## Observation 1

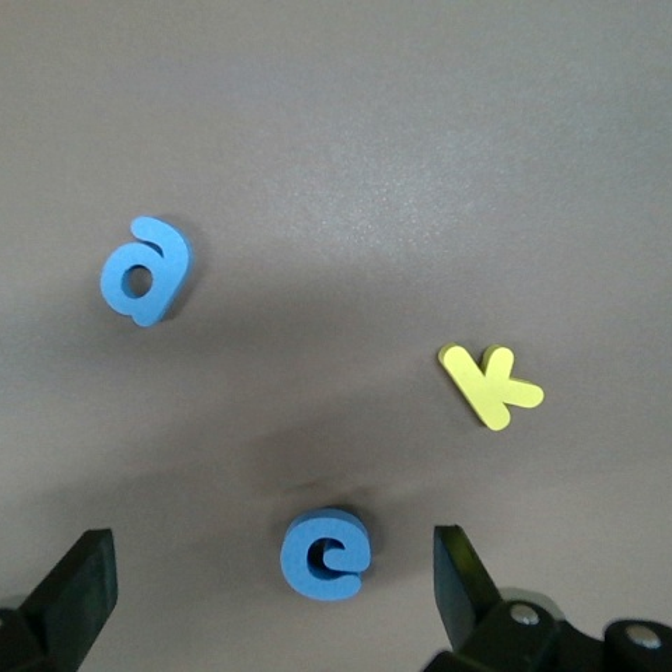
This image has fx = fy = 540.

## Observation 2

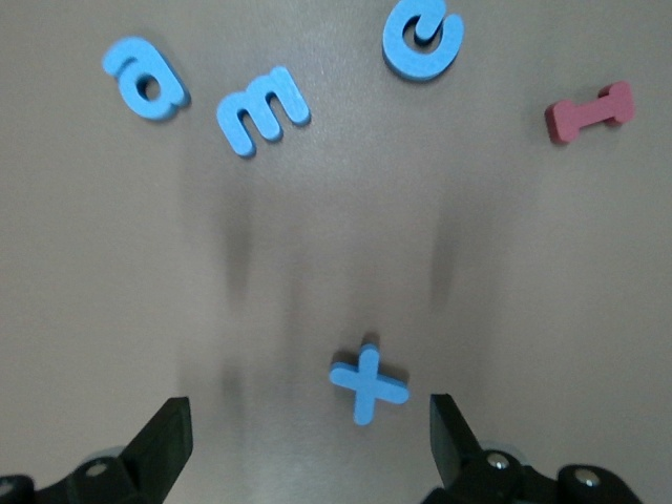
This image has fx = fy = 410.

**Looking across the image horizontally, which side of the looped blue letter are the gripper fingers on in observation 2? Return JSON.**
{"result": "right"}

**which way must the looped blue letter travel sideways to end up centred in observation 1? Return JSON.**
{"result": "right"}

